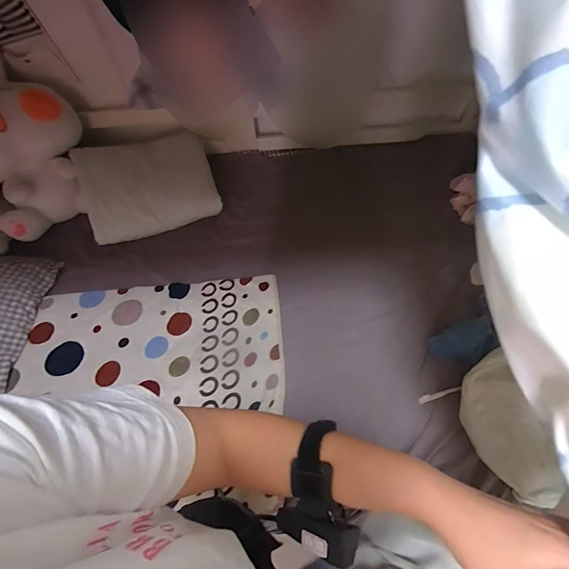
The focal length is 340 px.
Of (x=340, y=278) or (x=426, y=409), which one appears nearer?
(x=426, y=409)

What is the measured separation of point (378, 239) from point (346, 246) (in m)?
0.12

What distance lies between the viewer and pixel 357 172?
1.38 meters

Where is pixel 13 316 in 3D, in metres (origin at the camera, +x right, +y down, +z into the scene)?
(-0.879, 0.103, 1.106)

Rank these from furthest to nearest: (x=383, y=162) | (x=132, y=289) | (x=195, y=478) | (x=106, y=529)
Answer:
(x=383, y=162) > (x=132, y=289) > (x=195, y=478) > (x=106, y=529)

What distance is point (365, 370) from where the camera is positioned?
100.2cm

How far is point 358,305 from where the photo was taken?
43.61 inches

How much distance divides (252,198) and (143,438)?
1245 mm

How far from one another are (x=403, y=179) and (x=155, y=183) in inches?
37.85

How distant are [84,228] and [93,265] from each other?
6.87 inches

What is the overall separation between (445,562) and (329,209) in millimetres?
1168

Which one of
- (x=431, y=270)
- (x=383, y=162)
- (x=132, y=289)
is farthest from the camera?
(x=383, y=162)

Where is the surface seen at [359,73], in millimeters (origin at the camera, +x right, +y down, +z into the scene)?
(289, -809, 1306)

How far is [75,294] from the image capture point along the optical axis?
1.20 metres

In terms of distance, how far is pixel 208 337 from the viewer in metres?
1.07

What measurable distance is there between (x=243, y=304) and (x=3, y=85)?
1127mm

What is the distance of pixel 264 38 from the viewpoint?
117.6 cm

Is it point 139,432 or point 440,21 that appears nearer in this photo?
point 139,432

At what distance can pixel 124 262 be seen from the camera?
1.28m

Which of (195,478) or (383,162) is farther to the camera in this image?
(383,162)

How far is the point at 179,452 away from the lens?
0.859ft

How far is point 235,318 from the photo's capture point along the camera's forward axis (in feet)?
3.62

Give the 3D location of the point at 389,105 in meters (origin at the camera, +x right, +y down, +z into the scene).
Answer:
(0.429, -0.732, 1.399)
